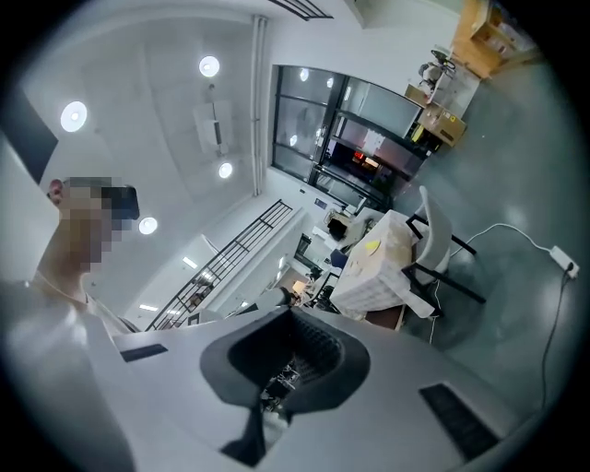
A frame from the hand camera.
Q1. Point (386, 170) and point (265, 226): distance in metres?
A1. 4.14 m

Q2. Point (266, 211) and point (241, 135): distance in metres?
A2. 2.78 m

Q3. Point (339, 300) and point (183, 288): distance in metres?
A3. 4.38 m

Q4. closer one? point (207, 318) / point (386, 170)
A4. Point (207, 318)

Q5. Of point (339, 300) and point (241, 135), which sits deeper in the scene?
A5. Point (241, 135)

Q6. Between point (183, 288) and point (265, 226), what's closest to the camera?
A6. Point (183, 288)

Q7. From this vantage point, how far off is point (266, 211) in metres?
A7. 5.15 m

